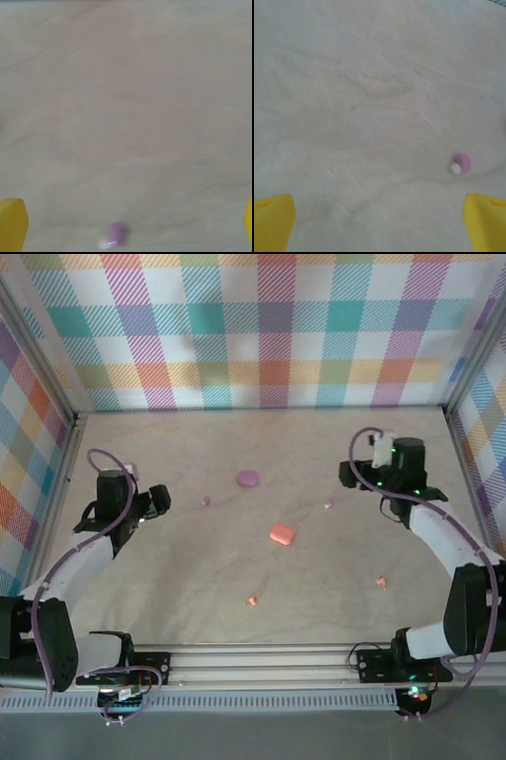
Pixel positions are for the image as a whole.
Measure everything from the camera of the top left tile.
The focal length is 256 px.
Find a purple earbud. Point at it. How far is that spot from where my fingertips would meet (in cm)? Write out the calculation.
Where the fingertips would meet: pixel (134, 210), depth ≈ 9.3 cm
Purple earbud: pixel (116, 235), depth ≈ 23.2 cm
Forward = object depth − fingertip depth = 23.2 − 9.3 = 13.9 cm
Right of the fingertips ≈ -1.4 cm
Down from the fingertips ≈ 7.6 cm
Distance = √(forward² + right² + down²) = √(13.9² + (-1.4)² + 7.6²) = 15.9 cm
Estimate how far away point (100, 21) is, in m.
0.400
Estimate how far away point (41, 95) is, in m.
0.348
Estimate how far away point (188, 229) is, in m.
0.234
